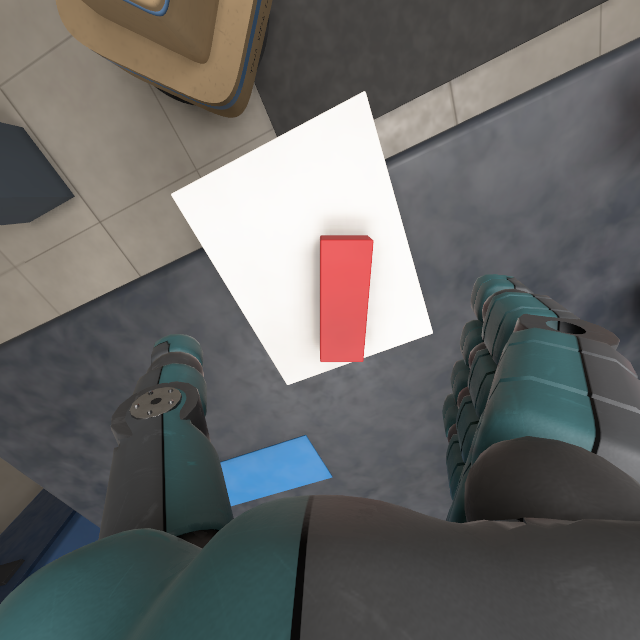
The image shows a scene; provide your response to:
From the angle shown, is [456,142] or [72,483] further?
[72,483]

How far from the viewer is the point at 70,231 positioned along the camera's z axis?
1.167 m

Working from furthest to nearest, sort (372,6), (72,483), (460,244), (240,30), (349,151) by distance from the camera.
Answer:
(372,6), (240,30), (72,483), (460,244), (349,151)

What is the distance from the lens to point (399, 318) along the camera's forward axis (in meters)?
0.346

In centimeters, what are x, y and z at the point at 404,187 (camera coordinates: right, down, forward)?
(9.2, -14.4, 28.7)

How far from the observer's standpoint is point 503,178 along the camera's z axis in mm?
284

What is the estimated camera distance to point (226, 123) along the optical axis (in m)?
1.004

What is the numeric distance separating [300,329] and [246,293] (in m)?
0.083

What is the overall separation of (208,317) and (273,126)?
977 millimetres

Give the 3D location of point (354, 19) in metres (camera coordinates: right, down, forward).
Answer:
(0.114, -0.997, 0.878)

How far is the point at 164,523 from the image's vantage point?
67 millimetres

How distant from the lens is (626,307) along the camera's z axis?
0.351m

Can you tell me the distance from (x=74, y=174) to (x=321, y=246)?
1.379 m

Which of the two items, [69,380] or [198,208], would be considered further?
[69,380]

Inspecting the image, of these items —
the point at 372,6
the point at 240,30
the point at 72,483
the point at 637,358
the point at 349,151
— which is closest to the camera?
the point at 349,151

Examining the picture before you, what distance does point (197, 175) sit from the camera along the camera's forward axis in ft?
3.536

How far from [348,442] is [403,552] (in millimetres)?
472

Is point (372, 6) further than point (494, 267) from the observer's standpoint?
Yes

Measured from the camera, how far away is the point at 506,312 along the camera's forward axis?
0.334 ft

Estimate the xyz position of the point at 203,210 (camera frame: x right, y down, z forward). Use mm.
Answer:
(-127, -119, 288)

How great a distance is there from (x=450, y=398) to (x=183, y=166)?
127.9 centimetres

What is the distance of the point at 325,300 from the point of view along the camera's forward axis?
297mm

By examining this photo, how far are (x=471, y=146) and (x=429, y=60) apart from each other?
39.50 inches
